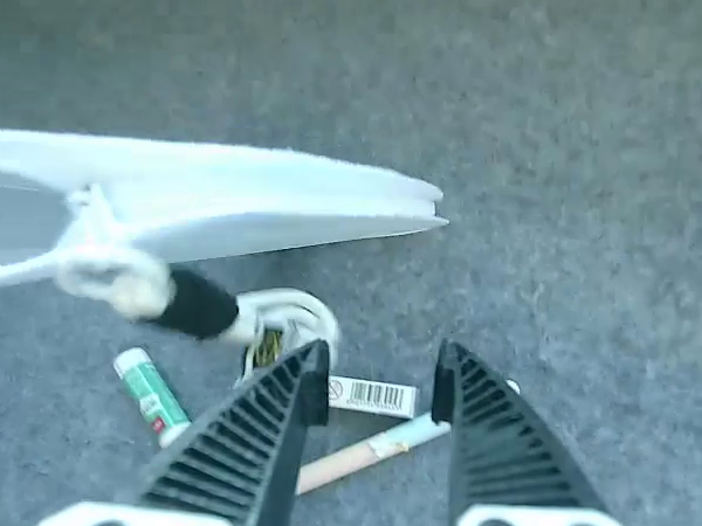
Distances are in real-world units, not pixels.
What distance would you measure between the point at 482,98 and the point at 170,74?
0.813 ft

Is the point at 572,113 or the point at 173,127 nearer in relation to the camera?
the point at 572,113

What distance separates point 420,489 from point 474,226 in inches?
5.68

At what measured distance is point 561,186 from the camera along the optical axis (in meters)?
0.293

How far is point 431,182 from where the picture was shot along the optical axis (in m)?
0.319

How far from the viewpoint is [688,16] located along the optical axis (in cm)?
30.0

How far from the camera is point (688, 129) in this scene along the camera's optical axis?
280mm

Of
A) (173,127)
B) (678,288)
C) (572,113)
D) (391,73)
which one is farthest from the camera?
(173,127)

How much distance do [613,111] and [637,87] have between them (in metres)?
0.020

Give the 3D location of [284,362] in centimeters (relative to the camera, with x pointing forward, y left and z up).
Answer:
(12.1, 1.5, -2.3)

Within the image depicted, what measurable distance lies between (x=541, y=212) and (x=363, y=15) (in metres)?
0.198

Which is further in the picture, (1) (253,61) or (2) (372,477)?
(1) (253,61)

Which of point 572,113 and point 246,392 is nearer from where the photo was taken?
point 246,392

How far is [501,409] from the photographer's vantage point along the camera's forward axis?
0.102m

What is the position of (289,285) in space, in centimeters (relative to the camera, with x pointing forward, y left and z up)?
(32.7, 3.8, -1.4)

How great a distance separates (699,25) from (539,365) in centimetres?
21.9

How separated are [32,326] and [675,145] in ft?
1.405

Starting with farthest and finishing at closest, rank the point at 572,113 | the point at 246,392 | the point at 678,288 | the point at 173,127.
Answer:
the point at 173,127, the point at 572,113, the point at 678,288, the point at 246,392

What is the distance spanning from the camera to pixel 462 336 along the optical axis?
28.3 cm

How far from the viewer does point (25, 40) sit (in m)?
0.497

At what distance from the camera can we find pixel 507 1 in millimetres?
342

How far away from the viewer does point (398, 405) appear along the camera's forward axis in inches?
10.49

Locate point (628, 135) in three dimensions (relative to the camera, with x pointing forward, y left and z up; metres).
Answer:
(0.290, -0.155, 0.071)
